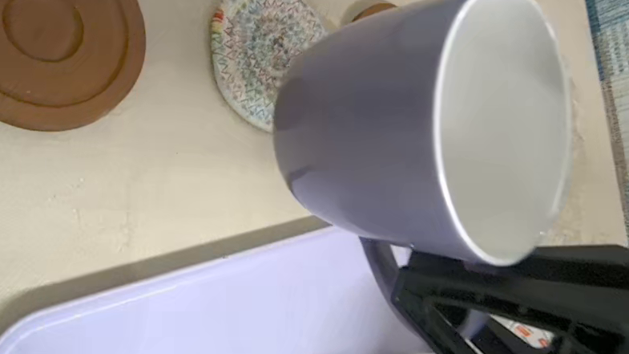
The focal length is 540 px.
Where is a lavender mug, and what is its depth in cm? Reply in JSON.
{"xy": [418, 120], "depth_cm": 15.7}
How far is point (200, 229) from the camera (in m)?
0.341
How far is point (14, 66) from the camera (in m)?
0.284
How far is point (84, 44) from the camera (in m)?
0.308
